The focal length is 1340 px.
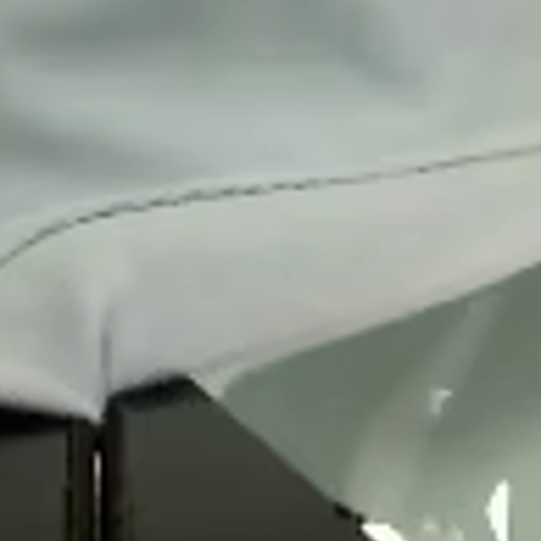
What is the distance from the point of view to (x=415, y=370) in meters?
0.389

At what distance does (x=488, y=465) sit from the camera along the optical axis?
0.414m

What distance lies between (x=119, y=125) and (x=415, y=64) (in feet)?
0.302

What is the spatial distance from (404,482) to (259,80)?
5.09 inches

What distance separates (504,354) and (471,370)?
0.044 ft

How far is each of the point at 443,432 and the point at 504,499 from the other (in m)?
0.036

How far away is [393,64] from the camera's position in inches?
14.13

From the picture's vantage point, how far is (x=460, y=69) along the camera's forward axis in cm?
37.3

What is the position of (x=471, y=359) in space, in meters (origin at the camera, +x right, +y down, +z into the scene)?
(0.058, 0.026, 0.401)

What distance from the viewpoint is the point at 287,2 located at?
13.22 inches

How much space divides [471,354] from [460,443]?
1.05 inches

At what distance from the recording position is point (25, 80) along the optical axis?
0.300 m

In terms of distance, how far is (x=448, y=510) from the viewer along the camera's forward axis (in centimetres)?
40.8

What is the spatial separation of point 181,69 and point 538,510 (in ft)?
0.629

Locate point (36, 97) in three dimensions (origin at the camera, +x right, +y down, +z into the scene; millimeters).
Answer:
(-53, -39, 302)

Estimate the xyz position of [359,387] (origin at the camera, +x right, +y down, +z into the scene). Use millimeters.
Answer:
(24, 32, 378)

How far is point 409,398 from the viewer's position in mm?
390

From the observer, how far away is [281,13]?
13.22 inches
